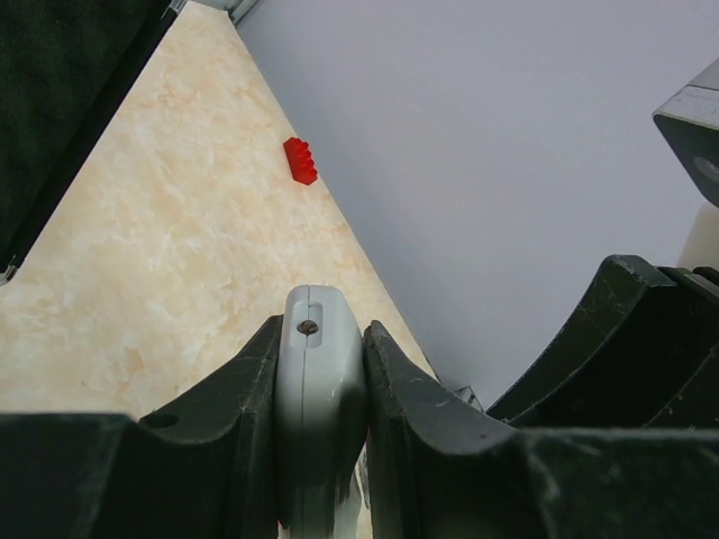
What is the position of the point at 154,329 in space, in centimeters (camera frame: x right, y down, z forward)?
(-16.8, 4.9, 38.5)

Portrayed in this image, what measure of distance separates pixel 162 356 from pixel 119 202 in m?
0.14

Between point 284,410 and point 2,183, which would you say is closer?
point 284,410

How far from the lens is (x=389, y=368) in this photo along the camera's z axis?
105 millimetres

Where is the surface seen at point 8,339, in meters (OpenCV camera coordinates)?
(-0.227, 0.045, 0.295)

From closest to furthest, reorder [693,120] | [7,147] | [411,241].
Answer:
[693,120] → [7,147] → [411,241]

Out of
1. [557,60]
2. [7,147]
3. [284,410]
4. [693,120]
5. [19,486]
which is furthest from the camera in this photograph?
[557,60]

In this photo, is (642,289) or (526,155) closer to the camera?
(642,289)

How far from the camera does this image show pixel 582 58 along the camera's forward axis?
617mm

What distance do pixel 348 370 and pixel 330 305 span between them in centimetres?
2.1

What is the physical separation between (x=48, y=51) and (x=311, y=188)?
0.48 metres

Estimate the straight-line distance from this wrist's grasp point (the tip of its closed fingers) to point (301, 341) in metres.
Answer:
0.04

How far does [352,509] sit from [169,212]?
401 millimetres

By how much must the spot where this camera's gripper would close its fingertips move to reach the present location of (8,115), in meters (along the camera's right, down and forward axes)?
(-0.168, -0.098, 0.084)

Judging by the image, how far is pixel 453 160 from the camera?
70.9 cm

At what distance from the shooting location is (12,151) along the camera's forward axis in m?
0.24

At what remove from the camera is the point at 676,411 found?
0.12m

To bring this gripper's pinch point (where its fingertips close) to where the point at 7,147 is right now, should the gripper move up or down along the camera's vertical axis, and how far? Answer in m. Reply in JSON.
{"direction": "up", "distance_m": 0.084}

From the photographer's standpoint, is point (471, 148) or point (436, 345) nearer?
point (471, 148)

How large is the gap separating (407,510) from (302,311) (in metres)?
0.06

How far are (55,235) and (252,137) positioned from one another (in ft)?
1.09

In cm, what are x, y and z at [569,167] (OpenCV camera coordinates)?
(27.1, -13.2, 65.1)

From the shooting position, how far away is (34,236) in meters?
0.26

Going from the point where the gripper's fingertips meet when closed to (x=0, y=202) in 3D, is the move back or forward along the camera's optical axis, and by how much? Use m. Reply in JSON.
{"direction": "forward", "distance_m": 0.105}

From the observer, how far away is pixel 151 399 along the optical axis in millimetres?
356

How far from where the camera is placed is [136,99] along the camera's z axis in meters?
0.49

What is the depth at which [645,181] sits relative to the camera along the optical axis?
621 millimetres
